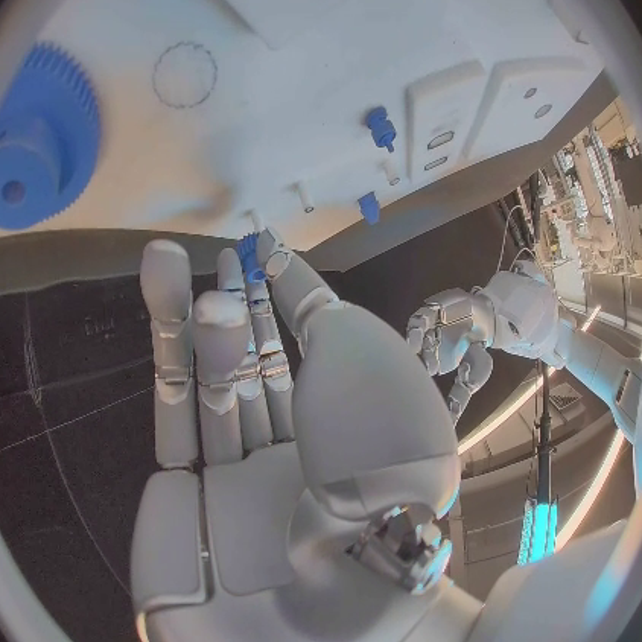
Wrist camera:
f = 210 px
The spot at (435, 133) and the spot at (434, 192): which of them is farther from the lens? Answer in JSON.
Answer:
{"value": "spot at (434, 192)"}
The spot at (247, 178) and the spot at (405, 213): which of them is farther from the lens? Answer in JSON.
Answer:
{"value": "spot at (405, 213)"}
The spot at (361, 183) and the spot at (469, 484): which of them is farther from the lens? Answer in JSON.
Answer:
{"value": "spot at (469, 484)"}
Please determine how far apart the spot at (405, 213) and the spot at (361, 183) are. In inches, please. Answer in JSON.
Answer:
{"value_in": 7.5}
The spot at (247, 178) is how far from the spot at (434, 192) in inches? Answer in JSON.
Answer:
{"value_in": 11.1}
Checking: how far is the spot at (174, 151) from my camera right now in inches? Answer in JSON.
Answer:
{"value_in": 2.6}
